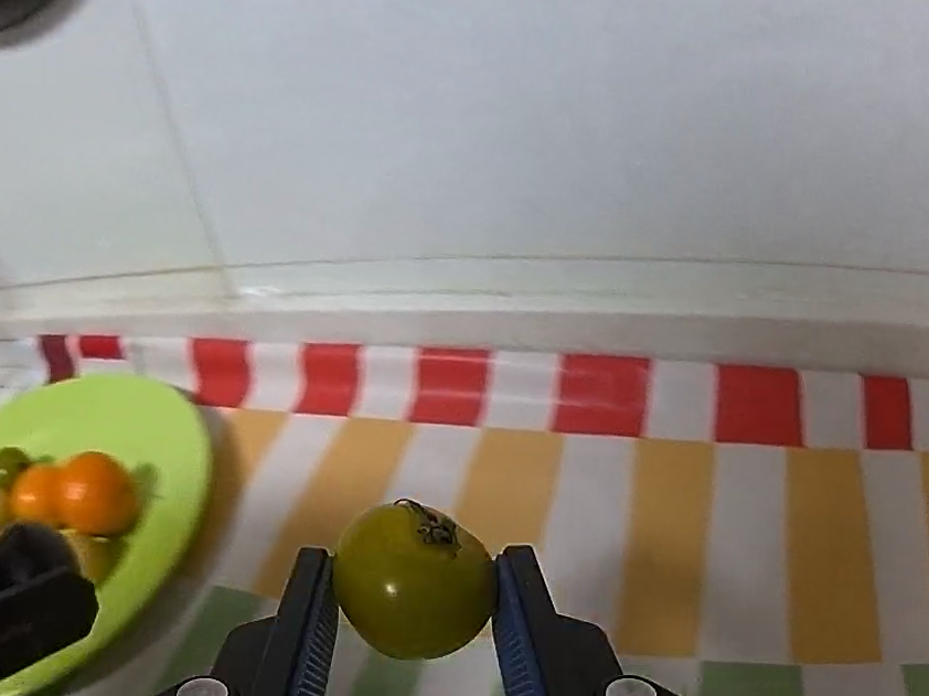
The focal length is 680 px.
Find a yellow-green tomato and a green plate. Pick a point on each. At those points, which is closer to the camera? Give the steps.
Yellow-green tomato: pixel (413, 578), depth ≈ 11.2 cm
Green plate: pixel (137, 418), depth ≈ 34.8 cm
Comparison: 11.2 < 34.8
Closer to the camera: yellow-green tomato
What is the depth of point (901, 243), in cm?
24.9
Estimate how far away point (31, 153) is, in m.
0.346
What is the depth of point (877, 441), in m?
0.259
